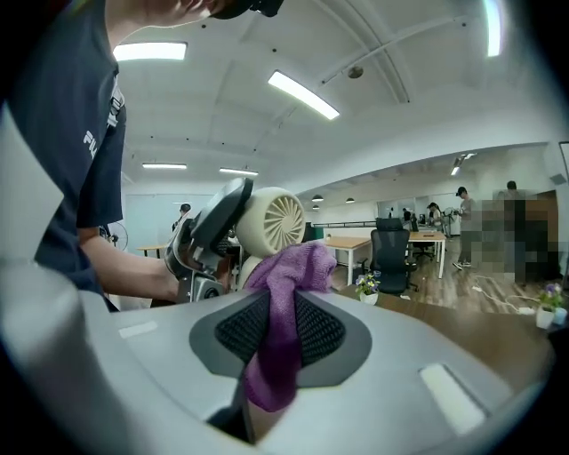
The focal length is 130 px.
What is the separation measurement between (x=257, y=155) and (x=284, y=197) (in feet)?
16.632

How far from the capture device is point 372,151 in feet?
7.641

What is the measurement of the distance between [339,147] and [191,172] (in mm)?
4946

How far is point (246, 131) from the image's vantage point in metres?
3.232

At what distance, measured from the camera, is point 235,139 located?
3517 mm

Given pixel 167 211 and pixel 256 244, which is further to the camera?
pixel 167 211

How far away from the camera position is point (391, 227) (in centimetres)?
148.8

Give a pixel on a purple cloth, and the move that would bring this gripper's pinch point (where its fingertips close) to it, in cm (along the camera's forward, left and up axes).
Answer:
(293,267), offset (-0.3, -1.4, 1.6)

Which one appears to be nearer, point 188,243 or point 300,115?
point 188,243

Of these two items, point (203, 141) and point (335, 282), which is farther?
point (203, 141)

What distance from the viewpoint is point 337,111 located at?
1.646 meters

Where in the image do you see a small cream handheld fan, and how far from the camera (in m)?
(271, 222), 0.116 m

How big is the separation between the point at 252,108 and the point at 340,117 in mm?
2081

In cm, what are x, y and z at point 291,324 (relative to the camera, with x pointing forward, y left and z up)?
(9.2, -0.5, -8.2)

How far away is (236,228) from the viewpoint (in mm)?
116

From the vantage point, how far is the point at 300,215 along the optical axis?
5.74 inches

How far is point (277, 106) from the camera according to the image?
2.486 meters

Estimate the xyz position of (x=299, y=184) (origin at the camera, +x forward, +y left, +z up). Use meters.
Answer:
(4.333, -0.474, 1.242)

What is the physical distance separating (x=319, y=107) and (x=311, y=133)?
208.7 cm
